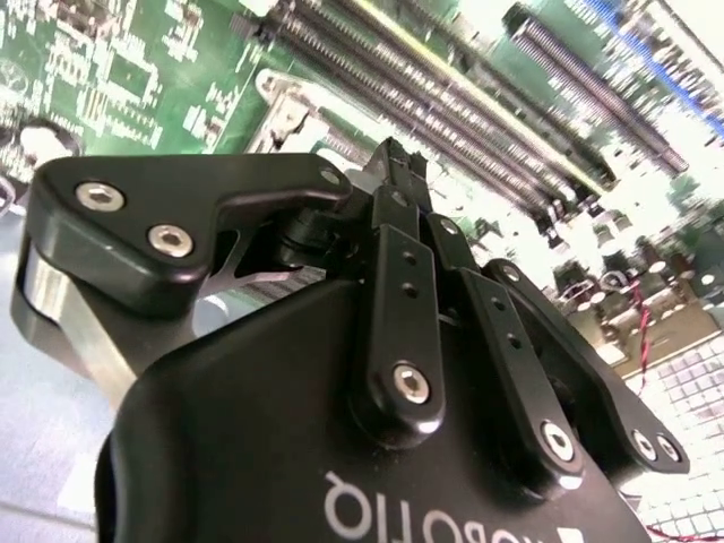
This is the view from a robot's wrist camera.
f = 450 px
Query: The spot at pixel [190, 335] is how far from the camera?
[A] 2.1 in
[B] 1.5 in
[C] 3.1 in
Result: C
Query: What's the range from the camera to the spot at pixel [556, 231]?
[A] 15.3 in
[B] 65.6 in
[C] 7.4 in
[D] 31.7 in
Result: C
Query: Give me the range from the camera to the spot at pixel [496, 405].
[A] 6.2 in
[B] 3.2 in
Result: B
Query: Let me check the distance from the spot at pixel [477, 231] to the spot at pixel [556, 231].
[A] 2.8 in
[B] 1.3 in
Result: B
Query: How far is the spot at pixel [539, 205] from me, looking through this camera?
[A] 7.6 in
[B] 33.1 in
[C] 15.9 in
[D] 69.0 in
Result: A
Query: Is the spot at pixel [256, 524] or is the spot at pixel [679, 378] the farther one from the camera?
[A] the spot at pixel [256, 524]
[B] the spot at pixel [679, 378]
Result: B
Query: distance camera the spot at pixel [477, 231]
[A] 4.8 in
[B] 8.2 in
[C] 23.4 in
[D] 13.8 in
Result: B
